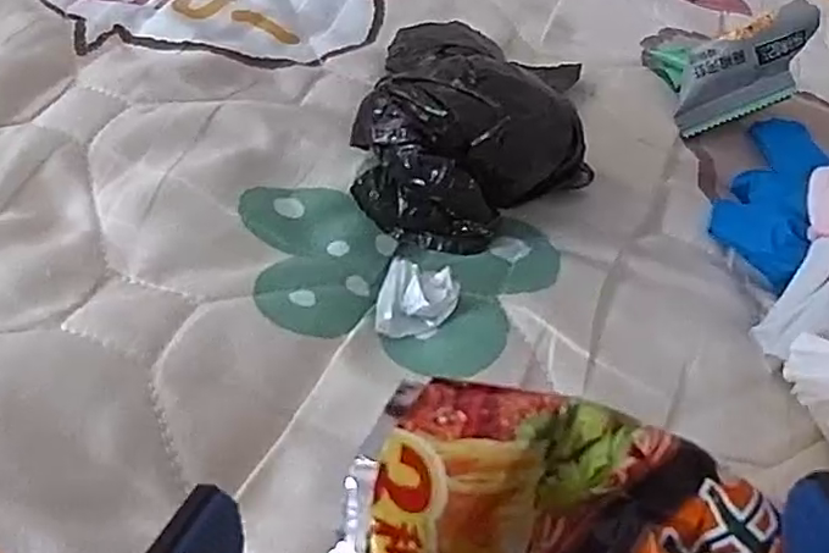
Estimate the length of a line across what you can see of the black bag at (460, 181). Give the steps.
Real size: about 6.3 cm
Edges: (437, 249), (505, 56)
Apparent size = sqrt((505 - 437)^2 + (249 - 56)^2) = 205 px
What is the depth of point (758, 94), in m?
0.302
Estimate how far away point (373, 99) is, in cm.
21.0
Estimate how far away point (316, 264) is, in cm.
20.0
